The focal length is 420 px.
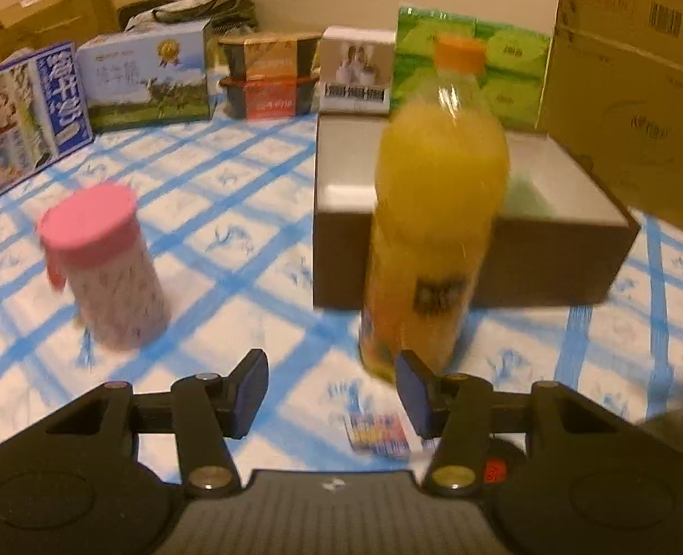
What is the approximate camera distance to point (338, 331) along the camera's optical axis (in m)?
0.39

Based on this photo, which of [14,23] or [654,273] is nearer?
[654,273]

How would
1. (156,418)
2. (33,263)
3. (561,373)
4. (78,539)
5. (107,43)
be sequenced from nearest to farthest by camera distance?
(78,539)
(156,418)
(561,373)
(33,263)
(107,43)

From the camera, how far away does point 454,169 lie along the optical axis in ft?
0.74

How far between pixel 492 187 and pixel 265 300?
0.847 ft

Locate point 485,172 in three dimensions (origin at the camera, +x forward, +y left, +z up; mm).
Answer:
(231, -86, 62)

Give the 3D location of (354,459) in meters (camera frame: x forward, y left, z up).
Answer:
(0.297, -0.010, -0.140)

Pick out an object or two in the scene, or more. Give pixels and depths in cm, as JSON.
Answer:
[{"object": "juice bottle", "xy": [433, 216], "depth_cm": 24.3}]

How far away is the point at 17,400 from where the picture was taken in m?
0.29

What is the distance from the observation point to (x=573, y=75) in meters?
0.54

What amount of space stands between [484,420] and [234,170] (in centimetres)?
60.8

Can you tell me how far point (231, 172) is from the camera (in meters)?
0.61

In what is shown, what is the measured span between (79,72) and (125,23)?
778 millimetres

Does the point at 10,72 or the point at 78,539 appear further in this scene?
the point at 10,72

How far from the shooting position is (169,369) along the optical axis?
0.34m

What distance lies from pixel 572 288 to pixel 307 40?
0.63 metres

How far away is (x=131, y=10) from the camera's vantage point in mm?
1178

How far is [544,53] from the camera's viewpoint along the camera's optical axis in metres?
0.56
